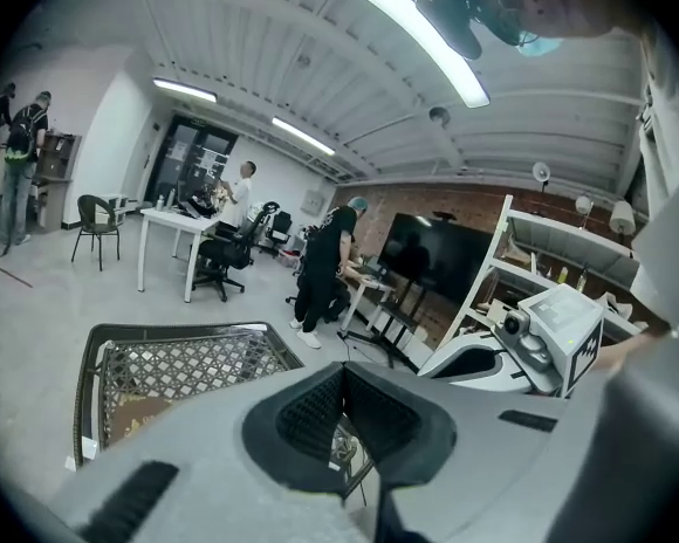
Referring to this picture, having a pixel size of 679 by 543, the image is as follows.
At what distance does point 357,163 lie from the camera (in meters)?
3.434

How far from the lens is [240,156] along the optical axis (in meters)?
3.719

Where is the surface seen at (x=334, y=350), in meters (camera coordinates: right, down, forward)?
(-0.057, 0.845, 1.787)

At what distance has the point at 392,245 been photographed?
83.36 inches

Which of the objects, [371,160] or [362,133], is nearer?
[362,133]

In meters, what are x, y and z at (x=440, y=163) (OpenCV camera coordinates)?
(1.606, -1.738, 2.352)

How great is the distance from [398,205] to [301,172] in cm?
306.9

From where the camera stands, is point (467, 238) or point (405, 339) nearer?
point (467, 238)

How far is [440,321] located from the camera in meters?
1.900

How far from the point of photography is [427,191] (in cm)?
251.2

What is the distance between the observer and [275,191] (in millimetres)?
4400

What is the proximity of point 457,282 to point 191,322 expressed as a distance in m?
2.380

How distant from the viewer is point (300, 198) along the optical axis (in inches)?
187.43

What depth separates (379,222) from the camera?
3203 millimetres

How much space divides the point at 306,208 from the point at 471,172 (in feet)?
13.494

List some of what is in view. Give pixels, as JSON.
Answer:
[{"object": "basket", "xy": [94, 363]}]

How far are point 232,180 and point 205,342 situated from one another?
480.3cm

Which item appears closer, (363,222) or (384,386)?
(384,386)
